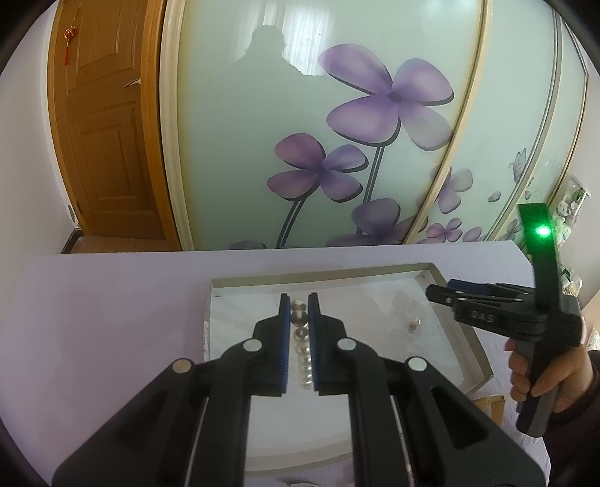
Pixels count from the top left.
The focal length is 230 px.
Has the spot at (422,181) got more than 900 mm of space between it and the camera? no
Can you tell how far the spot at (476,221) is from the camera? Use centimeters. 99.1 cm
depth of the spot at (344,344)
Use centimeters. 7.4 cm
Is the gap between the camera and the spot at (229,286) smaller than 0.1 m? no
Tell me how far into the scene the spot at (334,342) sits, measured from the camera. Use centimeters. 7.9 cm
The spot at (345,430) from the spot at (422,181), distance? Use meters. 0.754 m
